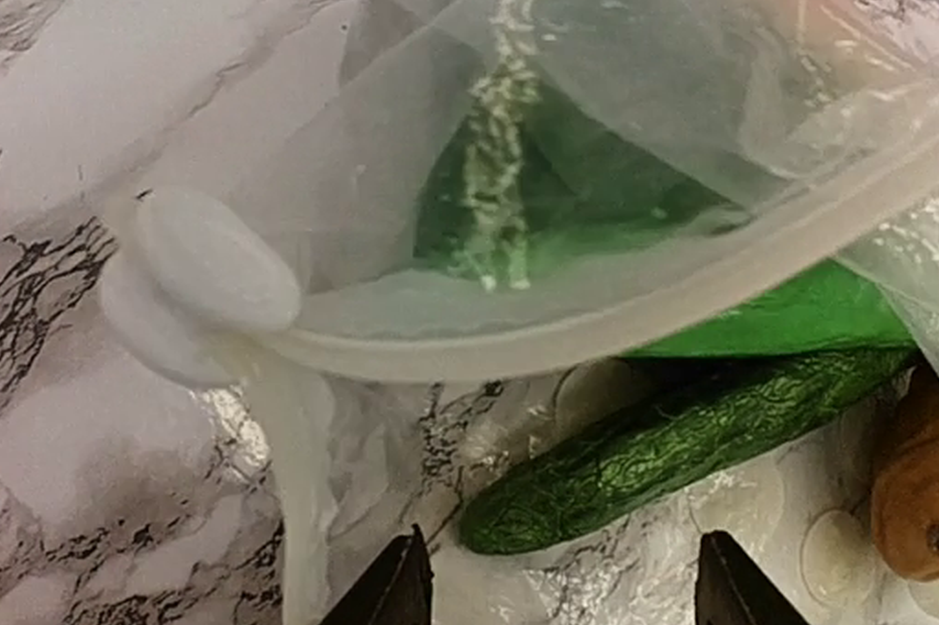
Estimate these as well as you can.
**Question:** Which way must you shift to be aligned with the cucumber located at column 718, row 422: left or right?
**Answer:** right

**Question:** Estimate how far from the lens the cucumber located at column 718, row 422 is. No need to be exact.
**Answer:** 13 cm

